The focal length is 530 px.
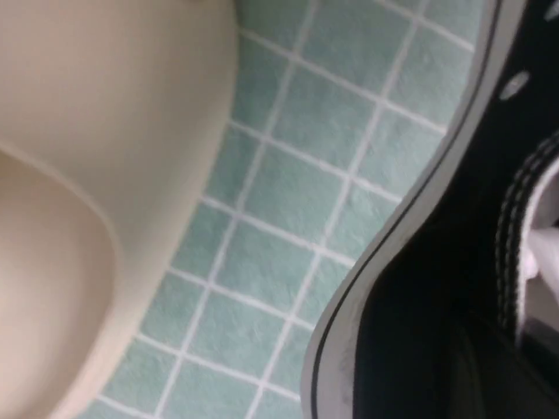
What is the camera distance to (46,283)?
0.254m

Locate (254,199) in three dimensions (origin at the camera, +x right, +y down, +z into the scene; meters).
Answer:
(-0.013, -0.005, 0.269)

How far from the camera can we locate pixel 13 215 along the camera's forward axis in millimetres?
245

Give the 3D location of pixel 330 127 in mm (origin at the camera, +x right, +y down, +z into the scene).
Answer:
(25, -41, 265)

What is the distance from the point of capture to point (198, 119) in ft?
0.795

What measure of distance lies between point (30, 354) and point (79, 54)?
155 millimetres

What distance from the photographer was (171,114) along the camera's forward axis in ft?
0.739

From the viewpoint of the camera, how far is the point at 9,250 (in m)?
0.250

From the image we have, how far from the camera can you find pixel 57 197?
9.66 inches

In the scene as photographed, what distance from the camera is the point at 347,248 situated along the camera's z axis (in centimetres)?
27.9

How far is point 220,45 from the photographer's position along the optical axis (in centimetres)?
24.1

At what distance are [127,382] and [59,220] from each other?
0.321 ft

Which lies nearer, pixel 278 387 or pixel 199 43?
pixel 199 43

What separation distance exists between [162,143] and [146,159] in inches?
0.44

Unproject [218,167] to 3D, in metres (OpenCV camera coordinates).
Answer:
(-0.031, -0.021, 0.264)

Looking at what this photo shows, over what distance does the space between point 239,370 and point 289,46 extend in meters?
0.172

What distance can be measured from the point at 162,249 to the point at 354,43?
0.138 metres

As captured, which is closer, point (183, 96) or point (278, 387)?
point (183, 96)

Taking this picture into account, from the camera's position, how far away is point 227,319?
281 millimetres

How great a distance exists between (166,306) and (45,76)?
0.443ft

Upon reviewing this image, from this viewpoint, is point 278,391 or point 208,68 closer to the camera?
point 208,68
